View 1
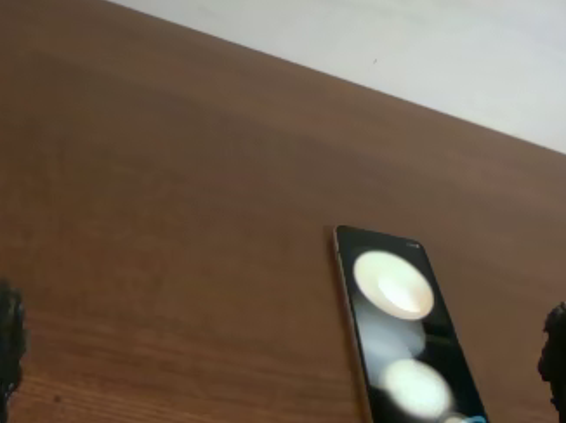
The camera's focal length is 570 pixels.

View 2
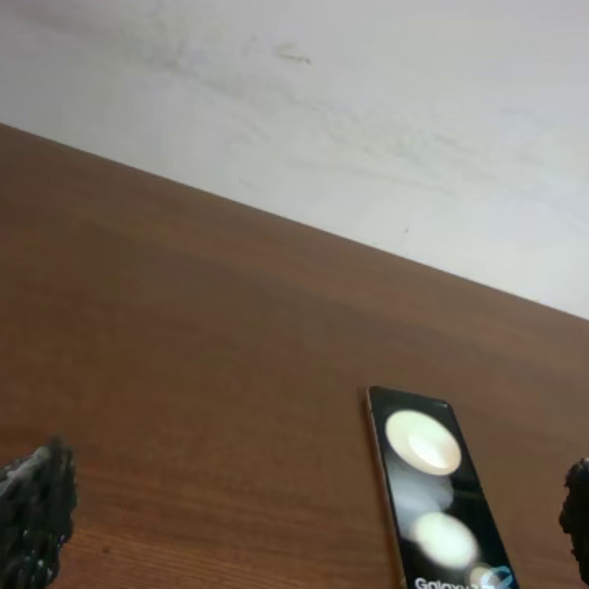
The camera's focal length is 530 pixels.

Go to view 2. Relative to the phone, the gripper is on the left.
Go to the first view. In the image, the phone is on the right.
